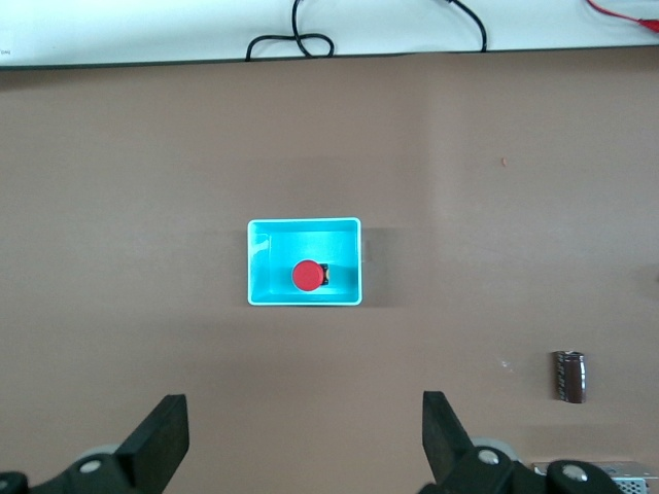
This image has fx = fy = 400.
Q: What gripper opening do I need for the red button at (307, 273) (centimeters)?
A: 3.8 centimeters.
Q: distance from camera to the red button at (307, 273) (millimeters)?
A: 489 millimeters.
